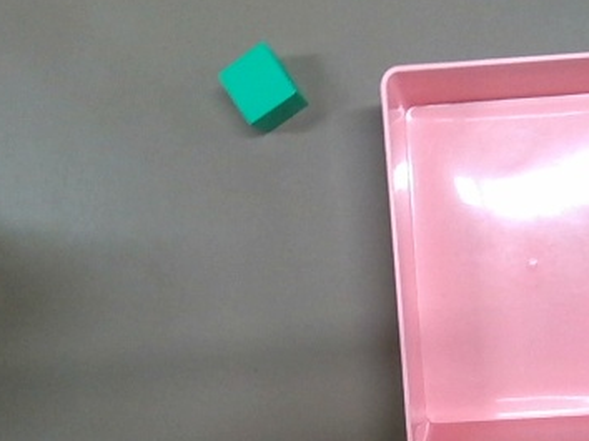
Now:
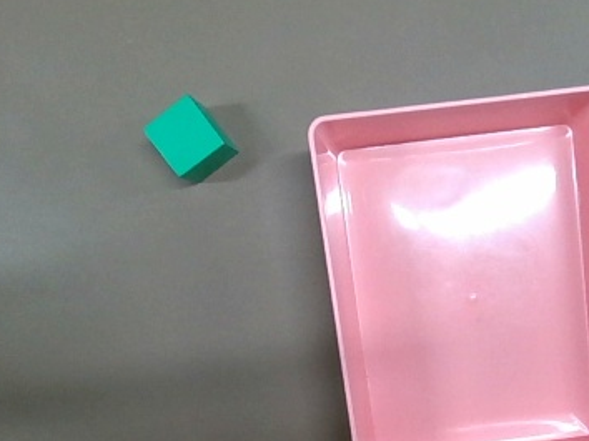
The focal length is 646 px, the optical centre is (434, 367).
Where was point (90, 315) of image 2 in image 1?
[156, 259]
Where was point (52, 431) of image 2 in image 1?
[114, 371]
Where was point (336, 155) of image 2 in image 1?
[406, 111]
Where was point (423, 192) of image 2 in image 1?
[490, 153]
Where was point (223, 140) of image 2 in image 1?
[295, 90]
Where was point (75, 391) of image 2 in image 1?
[138, 334]
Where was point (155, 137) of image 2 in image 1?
[229, 84]
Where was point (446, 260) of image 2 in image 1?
[509, 224]
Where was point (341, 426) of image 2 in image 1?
[393, 385]
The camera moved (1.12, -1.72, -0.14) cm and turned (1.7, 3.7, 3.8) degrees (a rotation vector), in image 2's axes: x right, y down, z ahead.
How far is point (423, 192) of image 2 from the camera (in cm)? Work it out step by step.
Same point in image 1: (490, 153)
Lens distortion: small
Corrected for the turn = (490, 153) rotated by (-1.7, -3.7, -3.8) degrees = (434, 173)
Shift in y = 173 - 192 = -19 px
Pixels from centre = 173 - 367 = -194 px
Depth = (focal length × move down - pixels from centre × move ahead) / shift = (646 × (-1.72) - (-194) × (-0.14)) / (-19) = (-1111.12 - 27.16) / (-19) = -1138.28 / (-19) = 59.9 cm
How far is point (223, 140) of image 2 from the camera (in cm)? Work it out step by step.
Same point in image 1: (295, 90)
Lens distortion: small
Corrected for the turn = (295, 90) rotated by (-1.7, -3.7, -3.8) degrees = (235, 119)
Shift in y = 119 - 140 = -21 px
Pixels from centre = 119 - 367 = -248 px
Depth = (focal length × move down - pixels from centre × move ahead) / shift = (646 × (-1.72) - (-248) × (-0.14)) / (-21) = (-1111.12 - 34.72) / (-21) = -1145.84 / (-21) = 54.6 cm
